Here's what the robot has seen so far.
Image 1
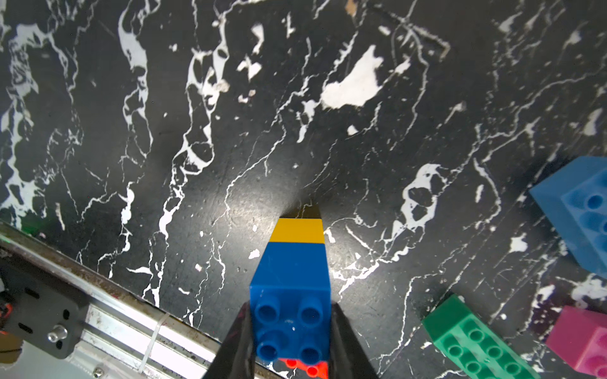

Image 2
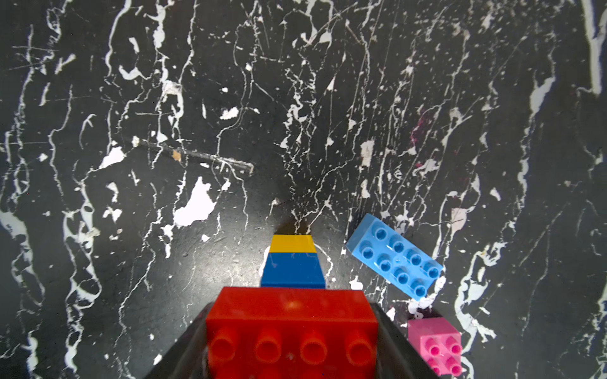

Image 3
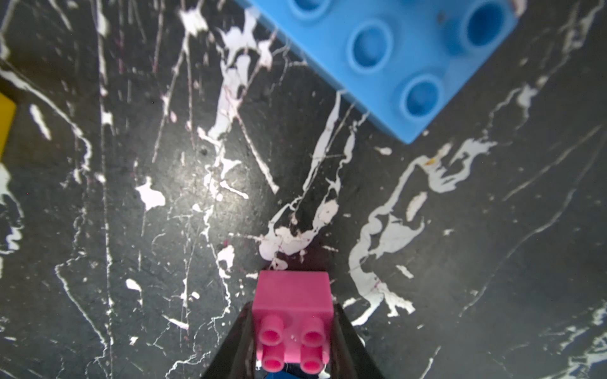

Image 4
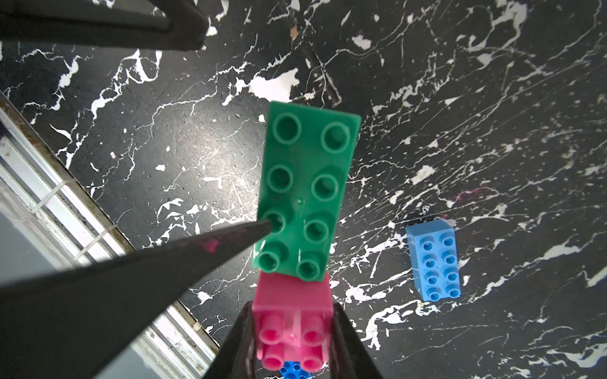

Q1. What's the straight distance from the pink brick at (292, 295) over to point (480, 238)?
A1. roughly 20.5 centimeters

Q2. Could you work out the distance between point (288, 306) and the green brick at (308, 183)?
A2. roughly 4.5 centimeters

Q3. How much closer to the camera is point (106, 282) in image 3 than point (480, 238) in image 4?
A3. 9.0 centimeters

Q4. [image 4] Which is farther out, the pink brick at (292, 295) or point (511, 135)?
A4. point (511, 135)

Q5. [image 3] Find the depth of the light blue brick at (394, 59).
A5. roughly 4.8 centimeters

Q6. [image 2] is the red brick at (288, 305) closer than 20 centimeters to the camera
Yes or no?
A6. yes

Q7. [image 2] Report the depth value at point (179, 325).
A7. roughly 18.1 centimeters

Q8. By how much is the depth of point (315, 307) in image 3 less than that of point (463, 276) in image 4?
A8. 12.6 centimeters

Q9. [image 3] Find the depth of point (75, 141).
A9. roughly 7.9 centimeters

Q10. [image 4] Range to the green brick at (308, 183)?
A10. roughly 7.9 centimeters

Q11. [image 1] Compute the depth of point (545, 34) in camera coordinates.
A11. roughly 11.7 centimeters

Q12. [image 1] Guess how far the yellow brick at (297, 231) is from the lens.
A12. roughly 12.8 centimeters

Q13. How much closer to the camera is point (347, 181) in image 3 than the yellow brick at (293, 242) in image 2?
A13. 7.7 centimeters

